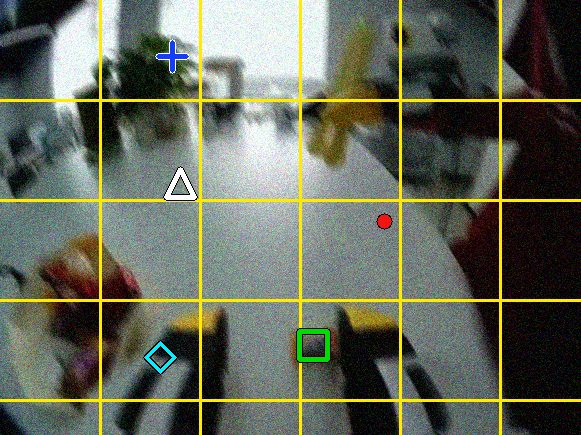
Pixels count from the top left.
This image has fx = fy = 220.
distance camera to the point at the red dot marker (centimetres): 29.0
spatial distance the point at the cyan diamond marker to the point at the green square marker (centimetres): 11.7
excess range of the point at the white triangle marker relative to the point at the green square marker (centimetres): 20.0
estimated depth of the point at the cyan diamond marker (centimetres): 6.1
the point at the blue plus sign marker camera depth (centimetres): 50.0
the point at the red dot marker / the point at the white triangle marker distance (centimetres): 33.6
